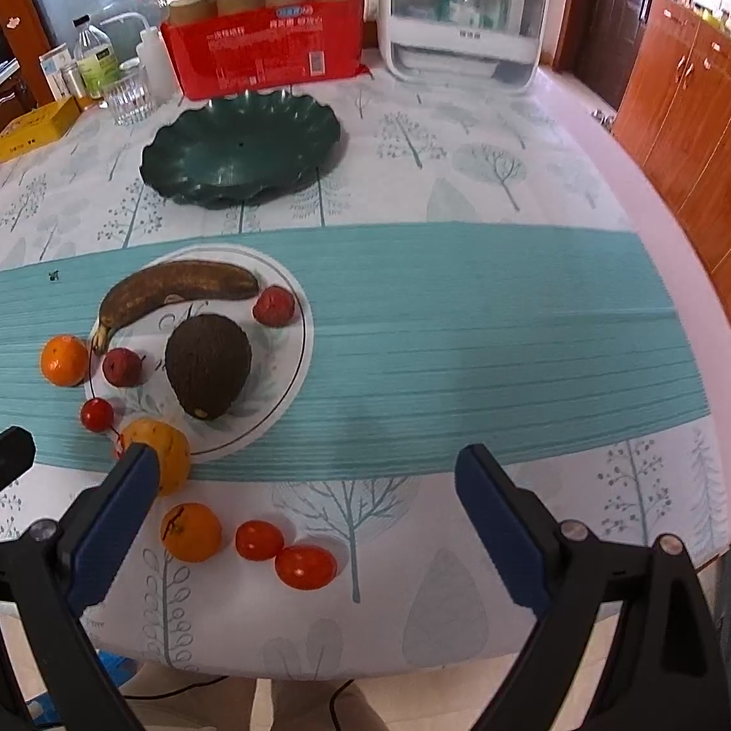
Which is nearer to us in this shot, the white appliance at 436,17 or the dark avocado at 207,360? the dark avocado
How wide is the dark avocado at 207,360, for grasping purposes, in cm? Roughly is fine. 6 cm
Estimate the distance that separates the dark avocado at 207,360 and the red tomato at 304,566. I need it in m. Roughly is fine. 0.14 m
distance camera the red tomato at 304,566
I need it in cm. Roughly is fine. 20 cm
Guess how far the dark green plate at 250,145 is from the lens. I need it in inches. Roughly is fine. 17 in
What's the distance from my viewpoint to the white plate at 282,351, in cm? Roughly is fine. 30 cm
